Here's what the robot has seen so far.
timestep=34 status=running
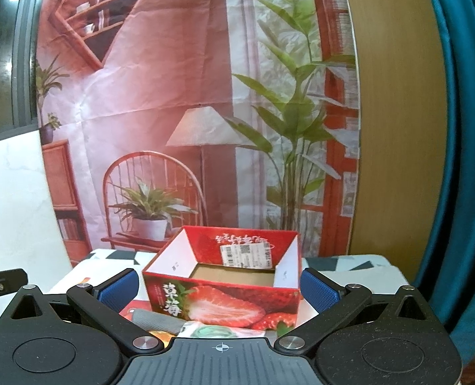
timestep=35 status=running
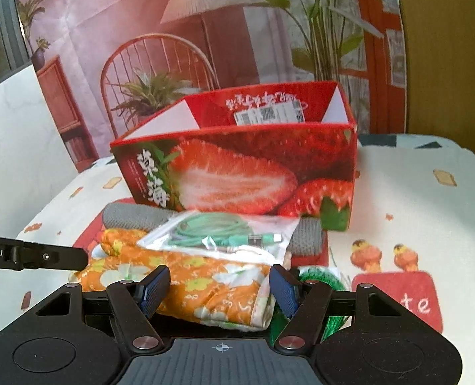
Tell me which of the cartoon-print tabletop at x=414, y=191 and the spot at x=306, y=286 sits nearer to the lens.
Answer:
The spot at x=306, y=286
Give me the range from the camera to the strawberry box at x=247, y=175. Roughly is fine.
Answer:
27 centimeters
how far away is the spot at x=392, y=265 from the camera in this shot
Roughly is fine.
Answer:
22 centimeters
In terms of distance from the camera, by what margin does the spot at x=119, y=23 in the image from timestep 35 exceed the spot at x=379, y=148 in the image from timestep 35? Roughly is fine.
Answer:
13 centimeters
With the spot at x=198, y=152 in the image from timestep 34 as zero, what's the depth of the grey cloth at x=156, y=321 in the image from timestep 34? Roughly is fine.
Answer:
-36 centimeters
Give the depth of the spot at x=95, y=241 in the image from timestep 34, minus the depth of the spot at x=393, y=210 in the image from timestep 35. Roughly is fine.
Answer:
67 centimeters
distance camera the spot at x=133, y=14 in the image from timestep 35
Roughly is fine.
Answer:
54 centimeters
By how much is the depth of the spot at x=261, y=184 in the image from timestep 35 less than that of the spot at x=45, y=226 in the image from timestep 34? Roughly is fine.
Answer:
78 centimeters
